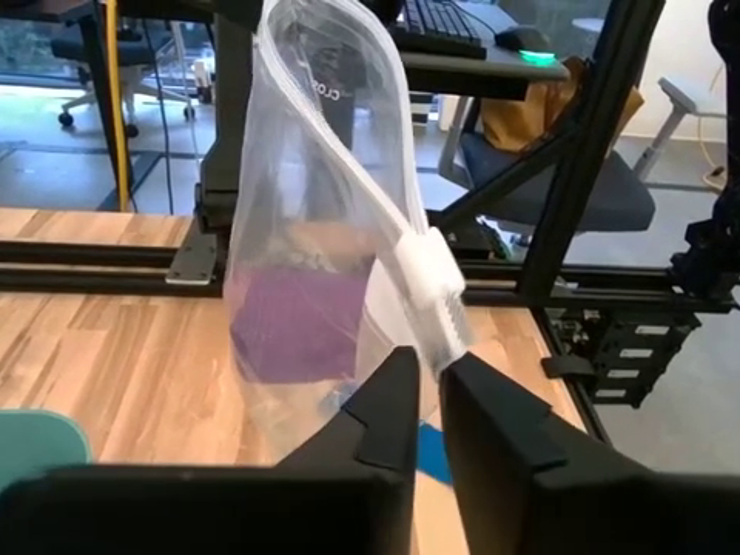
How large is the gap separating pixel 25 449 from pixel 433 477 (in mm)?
311

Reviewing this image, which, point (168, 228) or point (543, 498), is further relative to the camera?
point (168, 228)

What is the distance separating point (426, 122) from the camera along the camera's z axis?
10.079 ft

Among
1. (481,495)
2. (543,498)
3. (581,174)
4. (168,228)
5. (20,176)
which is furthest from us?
(20,176)

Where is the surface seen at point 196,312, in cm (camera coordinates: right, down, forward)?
(-20.1, 4.0, 57.6)

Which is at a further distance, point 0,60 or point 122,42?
point 0,60

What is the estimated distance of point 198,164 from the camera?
2444 mm

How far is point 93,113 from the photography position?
9.442 feet

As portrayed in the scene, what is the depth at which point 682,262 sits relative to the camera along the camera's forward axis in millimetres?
664

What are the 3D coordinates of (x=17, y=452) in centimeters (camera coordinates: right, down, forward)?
(-23.2, 11.5, 32.3)

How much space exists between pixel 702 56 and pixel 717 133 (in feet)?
1.89

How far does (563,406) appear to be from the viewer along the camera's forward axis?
515 millimetres

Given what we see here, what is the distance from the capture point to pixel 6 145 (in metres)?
2.47

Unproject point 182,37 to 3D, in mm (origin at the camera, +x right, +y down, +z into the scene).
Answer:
(-1065, -1360, 2819)

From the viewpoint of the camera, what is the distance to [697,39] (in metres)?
2.69

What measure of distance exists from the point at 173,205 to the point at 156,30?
112.6 centimetres

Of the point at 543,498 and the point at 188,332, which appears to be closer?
the point at 543,498

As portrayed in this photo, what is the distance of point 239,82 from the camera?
52.3 centimetres

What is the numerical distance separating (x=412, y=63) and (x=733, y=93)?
0.44 meters

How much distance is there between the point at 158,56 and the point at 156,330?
2.50 m

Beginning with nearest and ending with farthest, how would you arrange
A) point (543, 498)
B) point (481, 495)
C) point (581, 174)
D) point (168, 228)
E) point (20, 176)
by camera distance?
point (543, 498) → point (481, 495) → point (581, 174) → point (168, 228) → point (20, 176)

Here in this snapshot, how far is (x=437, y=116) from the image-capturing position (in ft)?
10.06

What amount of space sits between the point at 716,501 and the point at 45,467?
1.304 ft
